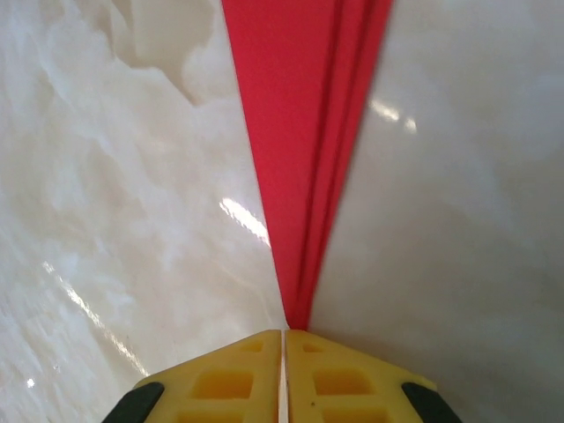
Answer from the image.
1. From the tips of the fingers, how far forward along the approach axis is the layered red paper located at <306, 53>? Give it in centimetres.
1.4 cm
2. If I want the jaws centered on the layered red paper located at <306, 53> vertically in the wrist view, how far up or down do I go? Give it in centimetres.
7.1 cm up
